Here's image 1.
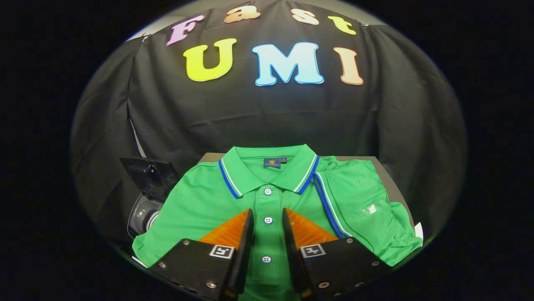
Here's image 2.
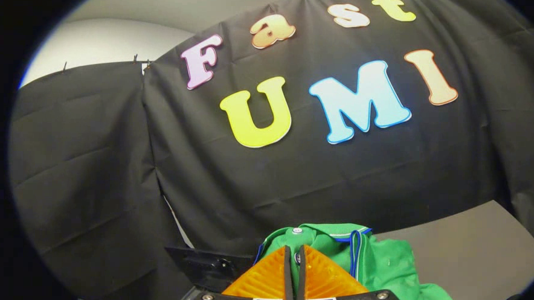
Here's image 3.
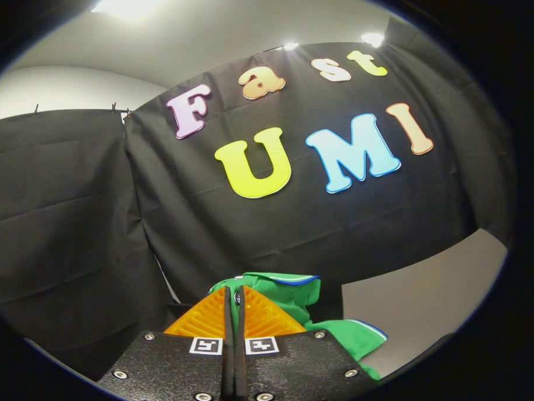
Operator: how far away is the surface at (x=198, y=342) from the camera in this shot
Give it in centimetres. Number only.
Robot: 6.0
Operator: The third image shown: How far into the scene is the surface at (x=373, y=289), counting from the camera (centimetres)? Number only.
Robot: 29.3
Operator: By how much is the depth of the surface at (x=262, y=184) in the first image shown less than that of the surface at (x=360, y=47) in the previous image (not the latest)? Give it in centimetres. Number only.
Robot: 47.8
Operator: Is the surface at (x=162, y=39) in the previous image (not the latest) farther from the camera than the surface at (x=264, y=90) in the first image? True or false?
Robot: true
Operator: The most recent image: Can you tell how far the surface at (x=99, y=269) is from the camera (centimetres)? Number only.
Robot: 52.7
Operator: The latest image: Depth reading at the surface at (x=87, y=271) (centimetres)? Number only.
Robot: 47.1
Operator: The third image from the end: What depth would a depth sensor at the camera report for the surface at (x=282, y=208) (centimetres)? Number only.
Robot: 15.7
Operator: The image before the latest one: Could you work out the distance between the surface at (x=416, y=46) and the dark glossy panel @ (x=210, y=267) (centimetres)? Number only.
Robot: 116.3
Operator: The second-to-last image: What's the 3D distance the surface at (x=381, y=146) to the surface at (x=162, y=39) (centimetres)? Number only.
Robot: 238.7
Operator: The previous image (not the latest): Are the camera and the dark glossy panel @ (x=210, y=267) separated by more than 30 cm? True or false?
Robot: true
